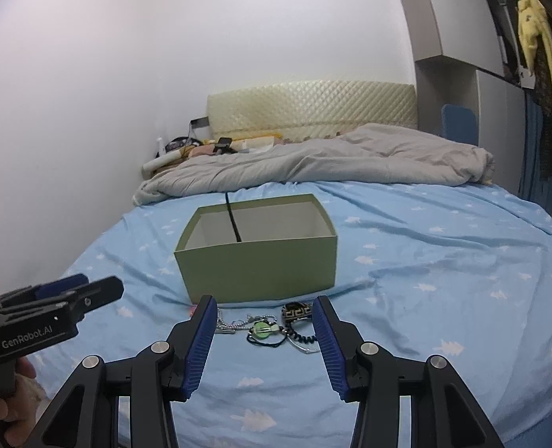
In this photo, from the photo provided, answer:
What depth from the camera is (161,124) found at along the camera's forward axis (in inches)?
73.42

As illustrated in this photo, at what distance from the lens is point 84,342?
284mm

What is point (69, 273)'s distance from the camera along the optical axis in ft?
1.631

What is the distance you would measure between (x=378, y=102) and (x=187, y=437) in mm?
2142

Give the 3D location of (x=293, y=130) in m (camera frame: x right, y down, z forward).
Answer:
(0.142, -0.748, 1.852)

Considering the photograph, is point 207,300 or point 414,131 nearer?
point 207,300

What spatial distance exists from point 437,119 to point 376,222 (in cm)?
186.2

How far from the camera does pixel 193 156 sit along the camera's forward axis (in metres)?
1.620

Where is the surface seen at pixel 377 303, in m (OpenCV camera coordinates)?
(0.157, 0.119, 0.335)

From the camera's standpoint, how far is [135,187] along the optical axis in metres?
1.538

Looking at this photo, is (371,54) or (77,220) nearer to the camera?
(77,220)

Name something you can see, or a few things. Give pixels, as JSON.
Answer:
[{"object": "dark coiled cord", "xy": [300, 337]}]

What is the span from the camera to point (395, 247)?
47.0 centimetres

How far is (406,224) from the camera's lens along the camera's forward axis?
1.788ft

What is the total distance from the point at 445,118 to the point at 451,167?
2.830ft

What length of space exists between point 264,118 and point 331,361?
1977 mm

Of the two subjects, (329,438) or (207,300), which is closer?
(207,300)

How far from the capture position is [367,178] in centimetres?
83.8
